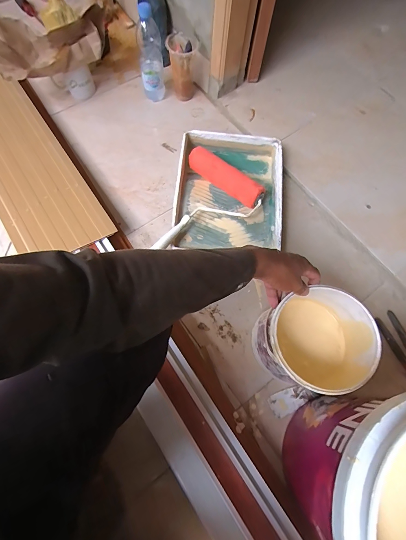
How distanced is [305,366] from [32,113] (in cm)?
107.6

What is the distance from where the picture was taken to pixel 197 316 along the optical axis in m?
0.637

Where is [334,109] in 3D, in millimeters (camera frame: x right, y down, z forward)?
(402, -493, 838)

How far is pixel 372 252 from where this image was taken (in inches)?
28.06

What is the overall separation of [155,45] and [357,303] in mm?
891

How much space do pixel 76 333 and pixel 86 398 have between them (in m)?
0.151

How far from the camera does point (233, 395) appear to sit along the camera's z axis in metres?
0.587

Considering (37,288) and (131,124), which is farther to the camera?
(131,124)

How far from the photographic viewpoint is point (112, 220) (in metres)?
0.725

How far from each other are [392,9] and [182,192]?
3.887 ft

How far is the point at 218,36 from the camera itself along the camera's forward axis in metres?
0.752

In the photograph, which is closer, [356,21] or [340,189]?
[340,189]

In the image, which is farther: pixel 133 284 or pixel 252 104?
pixel 252 104

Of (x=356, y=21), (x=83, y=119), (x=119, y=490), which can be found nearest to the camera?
(x=119, y=490)

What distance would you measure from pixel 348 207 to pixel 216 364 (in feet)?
1.836

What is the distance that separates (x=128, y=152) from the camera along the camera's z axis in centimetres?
79.3

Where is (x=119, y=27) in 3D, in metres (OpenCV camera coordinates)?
(-0.305, -0.894, 1.003)

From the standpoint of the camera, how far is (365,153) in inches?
31.12

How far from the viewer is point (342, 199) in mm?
769

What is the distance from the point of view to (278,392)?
0.593 metres

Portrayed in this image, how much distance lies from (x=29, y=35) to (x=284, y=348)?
1065 mm

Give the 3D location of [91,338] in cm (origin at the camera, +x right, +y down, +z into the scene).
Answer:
(-9.8, 6.1, 24.0)

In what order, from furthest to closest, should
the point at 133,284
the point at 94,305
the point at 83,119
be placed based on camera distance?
the point at 83,119, the point at 133,284, the point at 94,305
